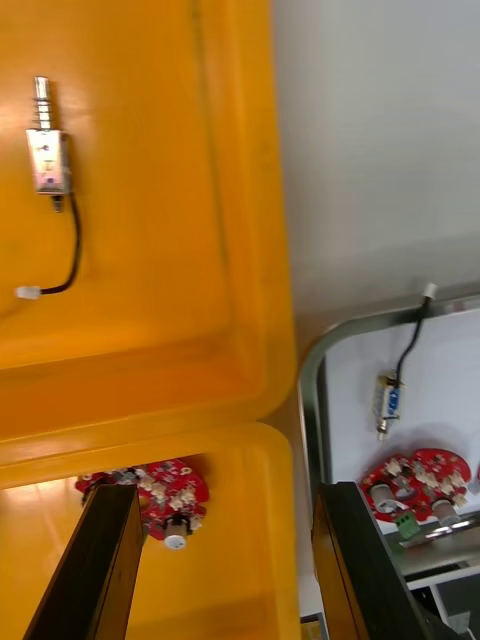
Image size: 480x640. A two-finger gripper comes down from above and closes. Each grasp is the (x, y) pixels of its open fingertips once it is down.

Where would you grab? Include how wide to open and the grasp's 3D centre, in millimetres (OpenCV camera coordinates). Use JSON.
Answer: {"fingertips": [[51, 257], [91, 279]], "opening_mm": 24, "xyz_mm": [-87, -23, 215]}

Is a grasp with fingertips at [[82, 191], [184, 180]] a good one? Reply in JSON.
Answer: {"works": false, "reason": "misses"}

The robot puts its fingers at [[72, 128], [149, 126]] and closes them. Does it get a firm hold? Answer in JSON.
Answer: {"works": false, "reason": "finger_hits_object"}

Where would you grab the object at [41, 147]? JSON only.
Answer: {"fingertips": [[13, 149], [91, 149]]}

